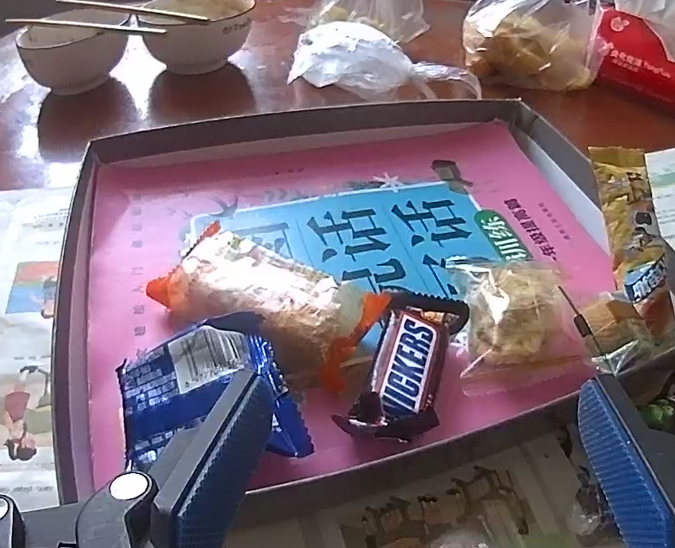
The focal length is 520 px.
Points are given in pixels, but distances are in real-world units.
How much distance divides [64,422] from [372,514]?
121mm

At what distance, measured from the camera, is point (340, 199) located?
302 millimetres

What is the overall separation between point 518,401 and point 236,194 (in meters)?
0.19

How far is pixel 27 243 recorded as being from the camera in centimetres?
27.8

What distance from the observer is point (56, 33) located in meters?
0.39

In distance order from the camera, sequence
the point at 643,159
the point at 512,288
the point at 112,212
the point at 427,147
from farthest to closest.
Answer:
the point at 427,147 → the point at 112,212 → the point at 643,159 → the point at 512,288

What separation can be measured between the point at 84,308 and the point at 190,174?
114 millimetres

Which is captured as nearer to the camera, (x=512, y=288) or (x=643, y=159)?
(x=512, y=288)

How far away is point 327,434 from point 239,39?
37.2cm

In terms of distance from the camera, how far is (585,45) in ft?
1.44

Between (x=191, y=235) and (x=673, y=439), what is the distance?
0.25 metres

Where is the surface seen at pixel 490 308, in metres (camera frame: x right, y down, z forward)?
(0.064, 0.015, 0.214)

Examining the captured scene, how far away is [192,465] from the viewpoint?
8.6 centimetres

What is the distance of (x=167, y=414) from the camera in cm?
17.3

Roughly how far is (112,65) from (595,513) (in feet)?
1.59

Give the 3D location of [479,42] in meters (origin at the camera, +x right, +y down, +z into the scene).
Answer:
(0.131, -0.225, 0.455)

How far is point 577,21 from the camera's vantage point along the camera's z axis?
1.427 ft

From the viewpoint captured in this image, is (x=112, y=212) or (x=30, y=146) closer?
(x=112, y=212)

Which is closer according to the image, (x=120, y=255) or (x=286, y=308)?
(x=286, y=308)

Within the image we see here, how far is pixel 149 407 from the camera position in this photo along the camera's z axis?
0.577 ft

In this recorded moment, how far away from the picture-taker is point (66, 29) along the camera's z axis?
0.39 metres

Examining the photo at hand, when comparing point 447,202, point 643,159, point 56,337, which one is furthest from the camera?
point 447,202

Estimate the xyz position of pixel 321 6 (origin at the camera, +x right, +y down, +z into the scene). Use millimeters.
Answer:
(-25, -275, 490)
